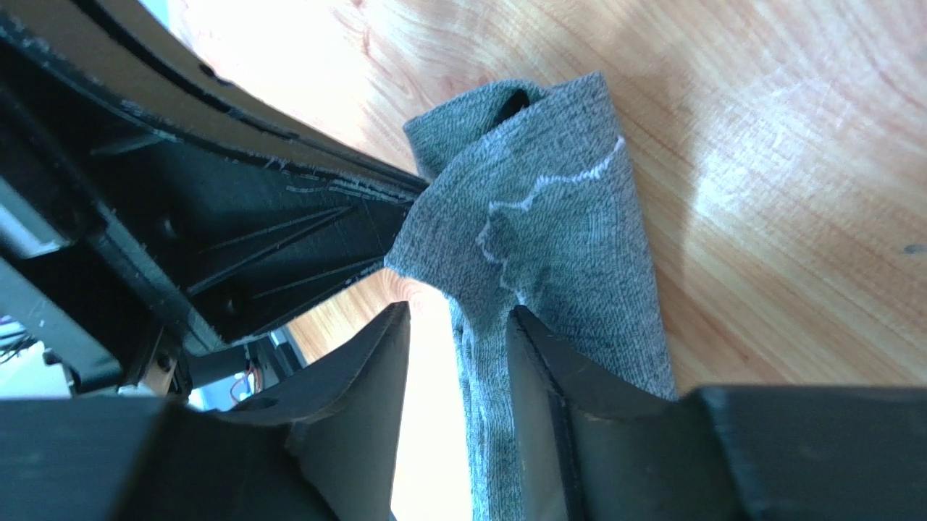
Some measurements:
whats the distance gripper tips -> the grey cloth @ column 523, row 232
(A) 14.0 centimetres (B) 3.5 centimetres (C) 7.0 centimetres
B
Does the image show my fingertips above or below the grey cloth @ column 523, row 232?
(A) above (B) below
B
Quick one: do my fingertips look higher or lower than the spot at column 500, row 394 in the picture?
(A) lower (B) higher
B
